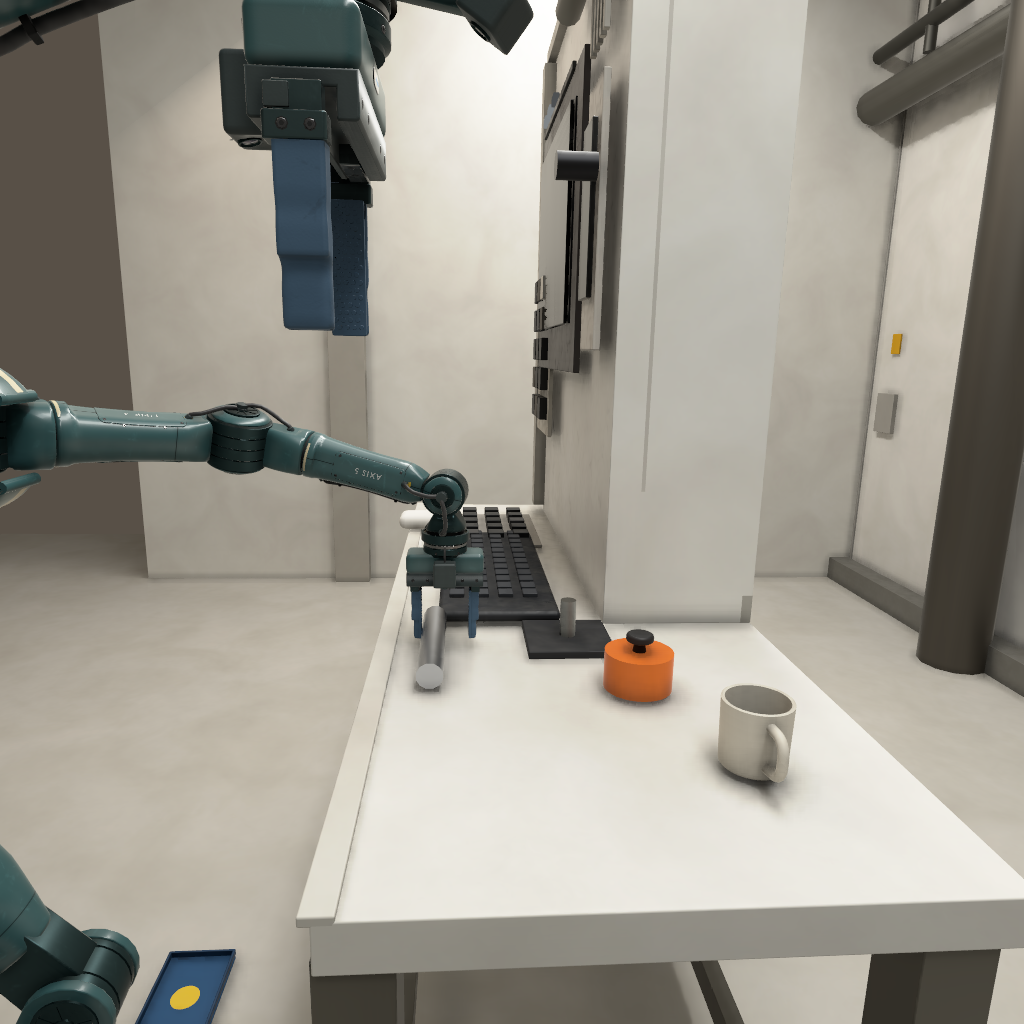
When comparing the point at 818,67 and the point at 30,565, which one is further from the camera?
the point at 30,565

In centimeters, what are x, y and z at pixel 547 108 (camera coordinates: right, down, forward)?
(8.9, -101.2, 182.7)

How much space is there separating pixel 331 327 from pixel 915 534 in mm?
3836

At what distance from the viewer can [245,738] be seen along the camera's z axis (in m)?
2.32

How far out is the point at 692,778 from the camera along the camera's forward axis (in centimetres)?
76.4

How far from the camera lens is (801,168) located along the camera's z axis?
368.4cm

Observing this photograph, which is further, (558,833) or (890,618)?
(890,618)

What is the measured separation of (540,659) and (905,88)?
3506mm

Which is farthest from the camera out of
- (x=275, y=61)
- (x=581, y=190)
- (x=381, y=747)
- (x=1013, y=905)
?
(x=581, y=190)

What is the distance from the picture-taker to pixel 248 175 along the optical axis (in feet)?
11.54

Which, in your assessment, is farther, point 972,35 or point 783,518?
point 783,518

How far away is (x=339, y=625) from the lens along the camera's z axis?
328.8 cm

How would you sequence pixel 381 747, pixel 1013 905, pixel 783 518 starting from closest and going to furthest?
1. pixel 1013 905
2. pixel 381 747
3. pixel 783 518

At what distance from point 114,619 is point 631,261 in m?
3.10

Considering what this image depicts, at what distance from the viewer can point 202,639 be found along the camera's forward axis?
309.9cm

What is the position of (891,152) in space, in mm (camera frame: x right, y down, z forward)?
(1927, -1825, 3697)

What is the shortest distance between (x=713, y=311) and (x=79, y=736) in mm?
2303

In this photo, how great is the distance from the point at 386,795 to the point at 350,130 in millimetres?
608

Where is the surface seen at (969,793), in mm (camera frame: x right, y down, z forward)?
(1318, 811, 2099)

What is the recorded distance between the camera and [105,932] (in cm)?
92.5

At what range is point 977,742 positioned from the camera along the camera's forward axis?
93.77 inches

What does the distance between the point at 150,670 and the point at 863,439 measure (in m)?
3.68

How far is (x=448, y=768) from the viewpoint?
2.538ft
